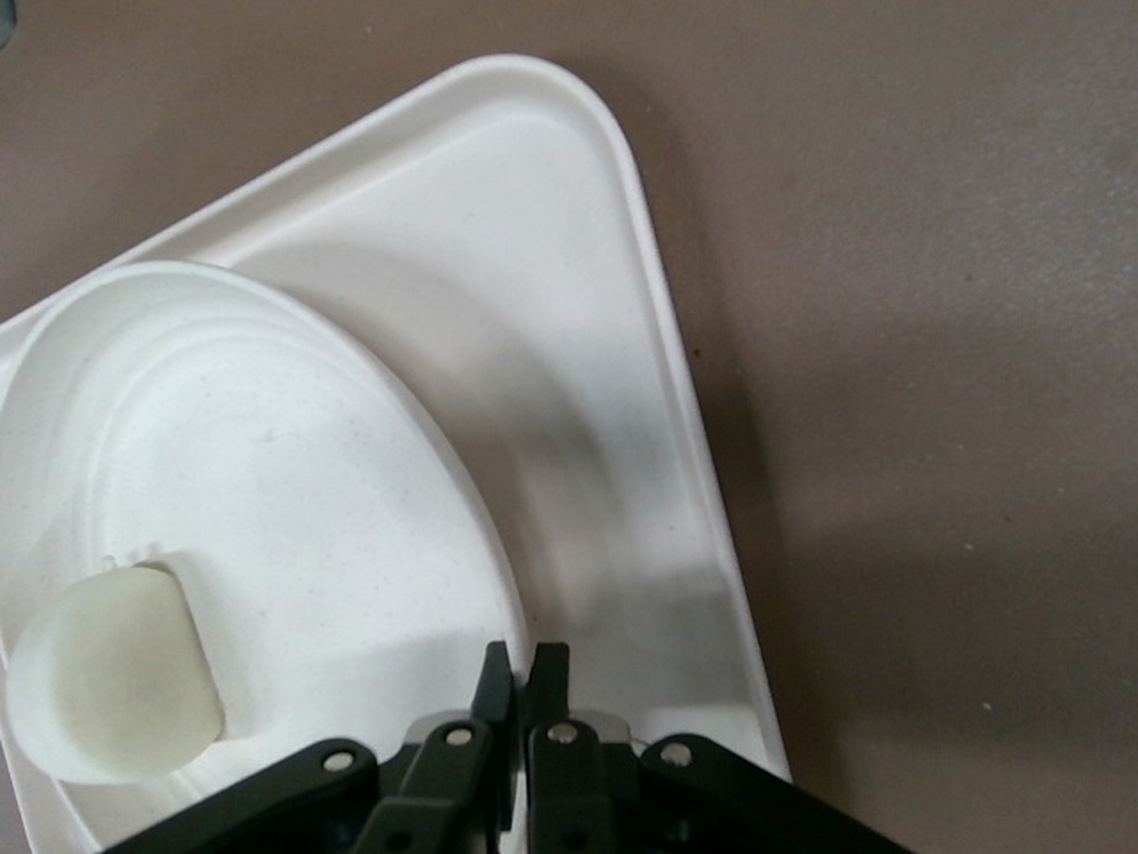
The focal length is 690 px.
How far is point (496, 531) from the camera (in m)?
0.158
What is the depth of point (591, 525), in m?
0.163
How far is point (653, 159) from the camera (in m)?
0.145
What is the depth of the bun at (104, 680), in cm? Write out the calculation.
True size ≈ 5.8 cm
Endpoints: (73, 585), (138, 781)
Apparent size = √((138 − 73)² + (781 − 585)²) = 206 px
Depth = focal length × true size ÷ apparent size = 690 × 5.8 ÷ 206 = 19.4 cm
